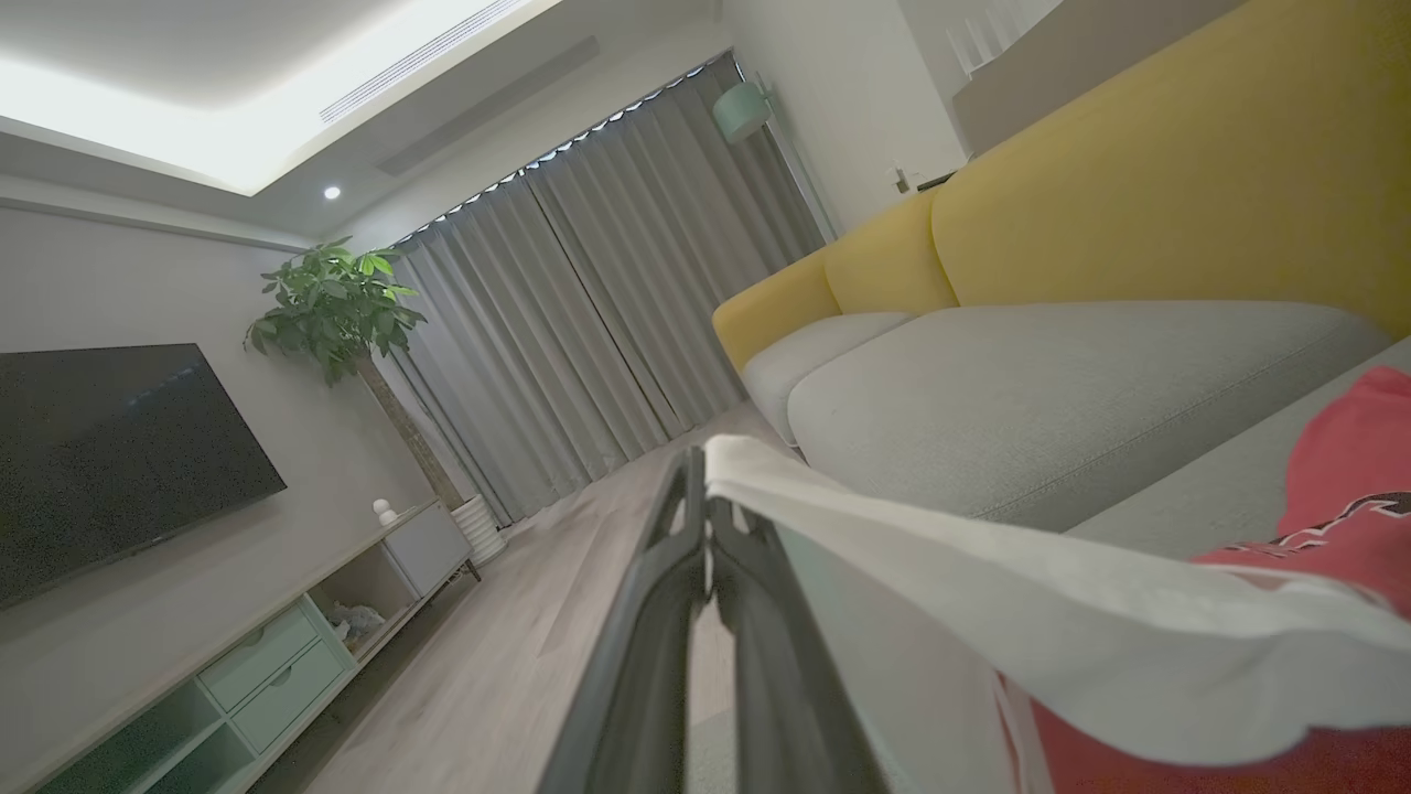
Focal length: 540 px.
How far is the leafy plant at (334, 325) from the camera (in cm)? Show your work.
Real size ≈ 67.8 cm
Opposite edges: (301, 253), (356, 373)
Size in the image = √((356 − 301)² + (373 − 253)²) = 132 px
Depth = focal length × real size ÷ size in the image = 540 × 67.8 ÷ 132 = 277.4 cm
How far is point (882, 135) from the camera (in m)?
2.144
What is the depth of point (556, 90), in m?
3.371
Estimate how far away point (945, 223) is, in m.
1.440
